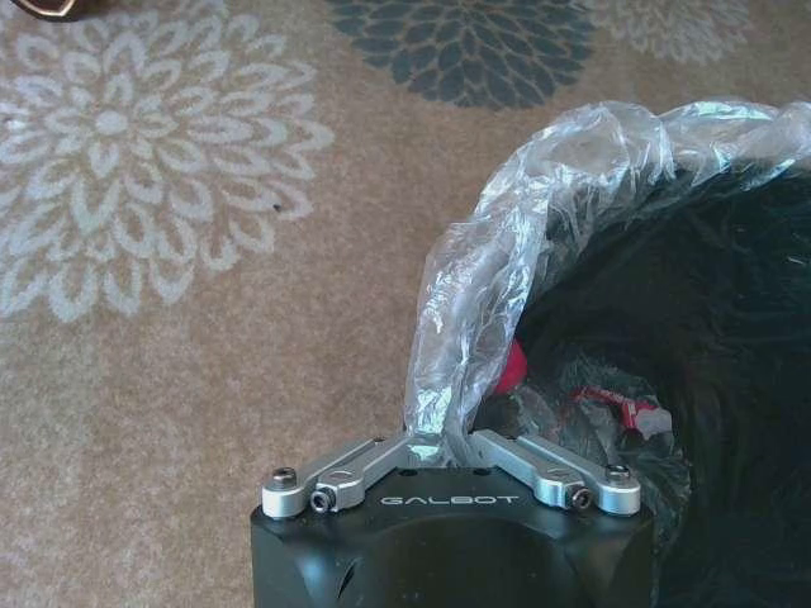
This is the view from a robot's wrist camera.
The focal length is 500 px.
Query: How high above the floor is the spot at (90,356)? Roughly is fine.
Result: Approximately 0 cm
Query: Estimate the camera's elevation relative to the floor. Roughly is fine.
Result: Approximately 46 cm
